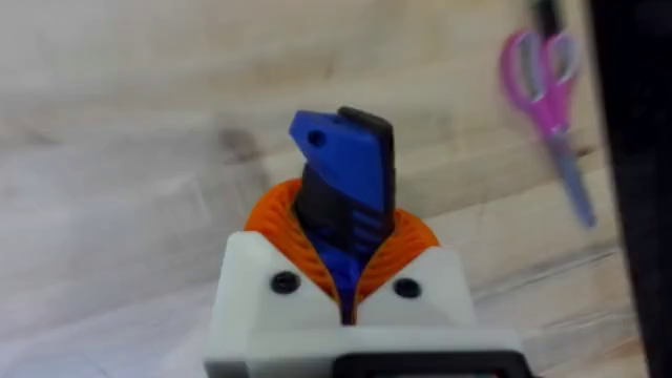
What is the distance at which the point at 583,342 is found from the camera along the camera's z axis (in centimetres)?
41.3

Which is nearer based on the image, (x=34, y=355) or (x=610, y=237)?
(x=34, y=355)

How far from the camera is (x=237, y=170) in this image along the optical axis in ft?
1.093

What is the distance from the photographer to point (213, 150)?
32.8 cm

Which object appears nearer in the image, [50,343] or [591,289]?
[50,343]

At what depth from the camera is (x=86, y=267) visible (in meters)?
0.308

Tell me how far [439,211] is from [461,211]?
0.024 meters

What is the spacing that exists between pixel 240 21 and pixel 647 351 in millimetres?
559

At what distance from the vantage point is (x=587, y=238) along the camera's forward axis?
0.416m

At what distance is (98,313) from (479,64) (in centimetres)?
40.8

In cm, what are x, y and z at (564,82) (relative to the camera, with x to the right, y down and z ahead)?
(23.2, -10.5, 39.8)

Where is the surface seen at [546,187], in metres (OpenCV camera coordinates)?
(0.217, 0.004, 0.404)

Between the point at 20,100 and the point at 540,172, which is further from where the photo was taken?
the point at 540,172

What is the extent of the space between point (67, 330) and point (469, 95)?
1.341 ft

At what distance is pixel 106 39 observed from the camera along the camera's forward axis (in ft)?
1.004

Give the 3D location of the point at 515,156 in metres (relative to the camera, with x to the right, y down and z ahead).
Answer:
(0.179, -0.027, 0.395)

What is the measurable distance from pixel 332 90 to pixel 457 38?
136 mm

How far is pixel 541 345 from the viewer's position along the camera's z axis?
0.402m

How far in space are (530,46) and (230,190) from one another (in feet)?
1.076

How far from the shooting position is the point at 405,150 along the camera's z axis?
36.8cm

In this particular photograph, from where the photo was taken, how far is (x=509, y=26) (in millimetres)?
387
